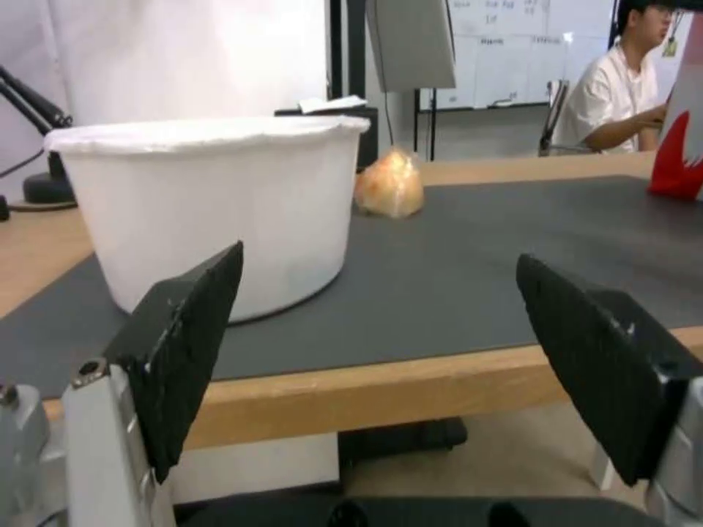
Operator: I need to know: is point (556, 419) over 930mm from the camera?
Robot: Yes
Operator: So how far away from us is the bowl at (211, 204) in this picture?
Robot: 21.5cm
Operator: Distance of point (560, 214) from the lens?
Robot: 46.6cm
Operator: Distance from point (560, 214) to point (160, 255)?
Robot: 46.7cm
